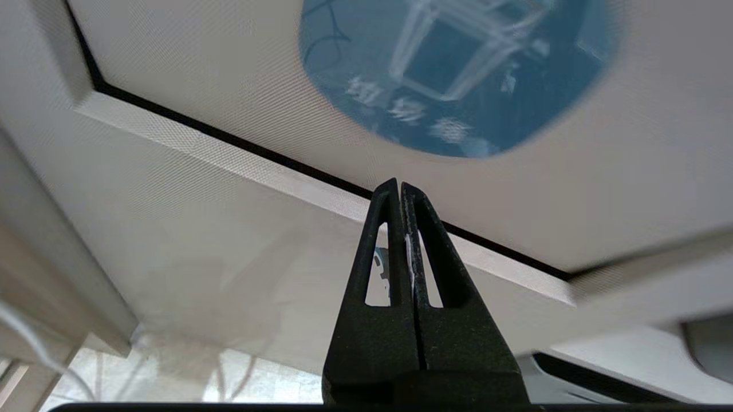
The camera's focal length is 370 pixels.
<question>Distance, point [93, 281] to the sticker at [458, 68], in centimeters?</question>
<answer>About 40 cm, straight-line.</answer>
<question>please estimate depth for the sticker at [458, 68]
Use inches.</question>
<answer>It's 5 in away.</answer>
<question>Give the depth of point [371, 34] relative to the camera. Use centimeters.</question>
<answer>Its depth is about 11 cm.</answer>
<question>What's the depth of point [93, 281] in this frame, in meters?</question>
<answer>0.37 m, roughly.</answer>
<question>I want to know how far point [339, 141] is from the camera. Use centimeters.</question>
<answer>Maybe 16 cm.</answer>
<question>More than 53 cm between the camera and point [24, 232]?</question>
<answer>No.</answer>
